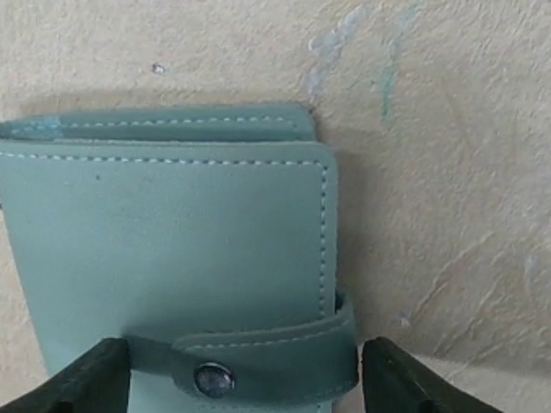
Q1. What depth would a depth sensor at the camera report for the spot at pixel (111, 399)?
[A] 42 mm [B] 72 mm [C] 208 mm [D] 122 mm
A1. [D] 122 mm

Q2. Find the depth of the spot at pixel (8, 228).
[A] 85 mm [B] 144 mm [C] 412 mm [D] 244 mm
A2. [B] 144 mm

Q3. 300 mm: is the spot at pixel (70, 353) farther than that from the camera?
[A] Yes [B] No
A3. [B] No

Q4. Depth to the spot at pixel (507, 145), please.
[A] 131 mm [B] 285 mm [C] 60 mm [D] 27 mm
A4. [A] 131 mm

Q5. Is distance camera to the spot at pixel (91, 2) smaller than 60 mm?
[A] Yes [B] No
A5. [B] No

Q6. Checking: how far is the spot at pixel (221, 67) from the spot at pixel (111, 399)?
[A] 273 mm [B] 71 mm [C] 140 mm [D] 37 mm
A6. [B] 71 mm

